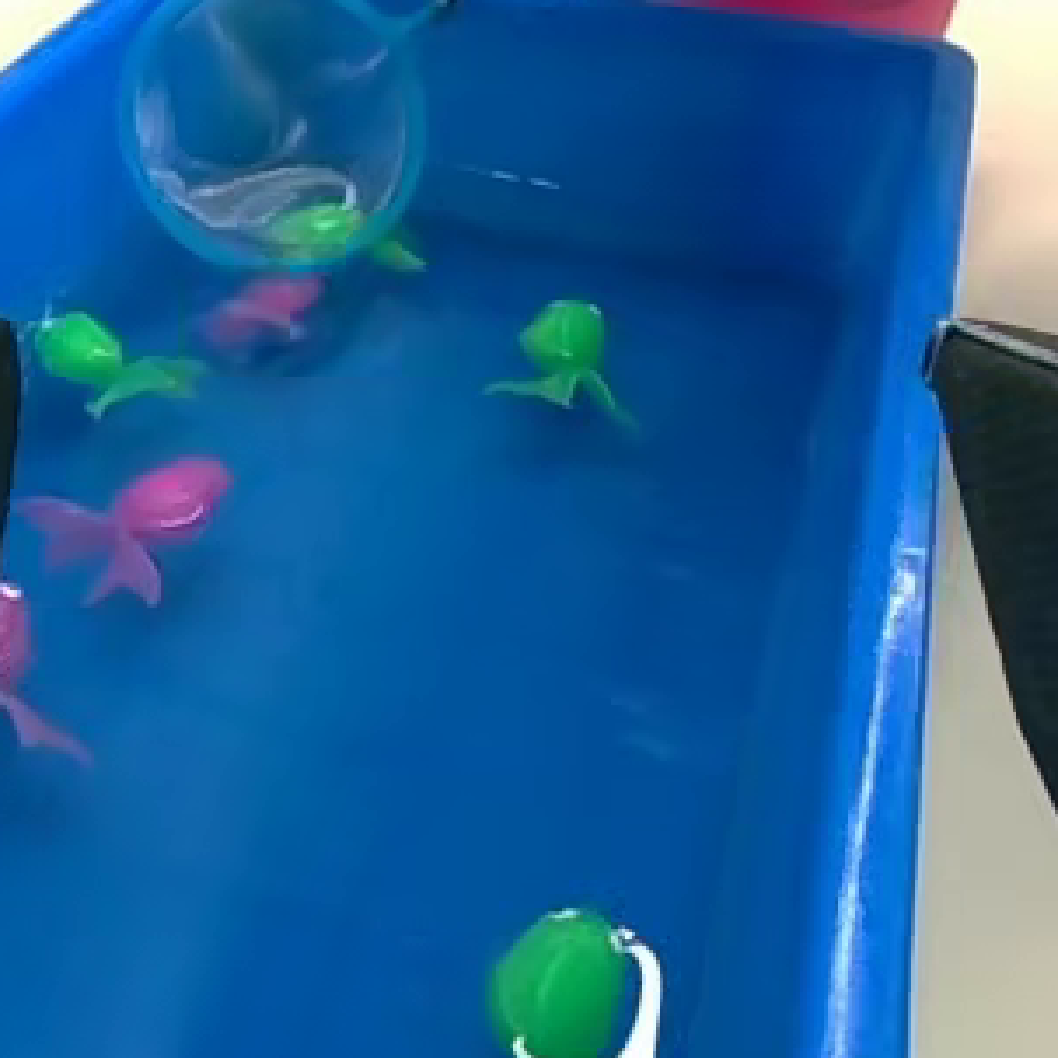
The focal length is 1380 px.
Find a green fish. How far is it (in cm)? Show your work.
Location: (560, 343)
Opposite edges: (561, 403), (586, 305)
Size in pixels = sqrt((586 - 561)**2 + (403 - 305)**2) = 101 px
Physical size ~ 2.4 cm
Depth = focal length * physical size / size in pixels = 1380 * 2.4 / 101 = 32.8 cm
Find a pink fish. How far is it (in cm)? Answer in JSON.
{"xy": [165, 504], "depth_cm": 27.2}
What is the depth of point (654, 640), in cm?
25.2
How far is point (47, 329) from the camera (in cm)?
29.7
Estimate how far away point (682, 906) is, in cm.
20.8
